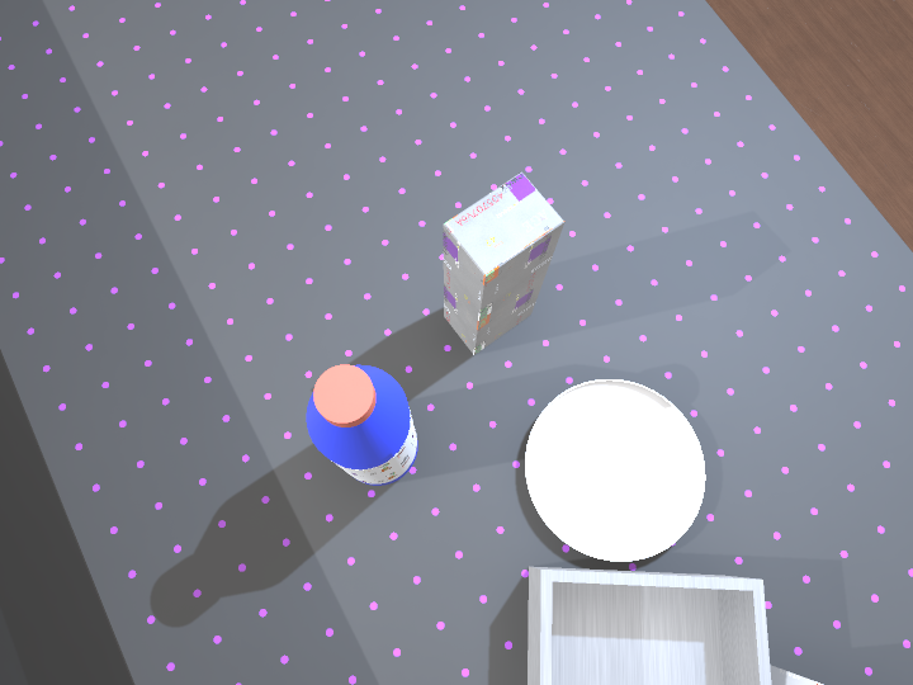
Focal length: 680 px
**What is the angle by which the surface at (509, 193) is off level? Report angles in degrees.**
0

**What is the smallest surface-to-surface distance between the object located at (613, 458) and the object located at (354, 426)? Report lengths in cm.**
8.0

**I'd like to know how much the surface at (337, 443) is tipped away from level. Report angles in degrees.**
66

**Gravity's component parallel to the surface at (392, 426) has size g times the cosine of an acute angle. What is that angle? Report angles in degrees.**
24

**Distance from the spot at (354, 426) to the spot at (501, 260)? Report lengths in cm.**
12.3

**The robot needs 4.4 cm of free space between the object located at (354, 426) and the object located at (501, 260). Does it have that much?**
Yes

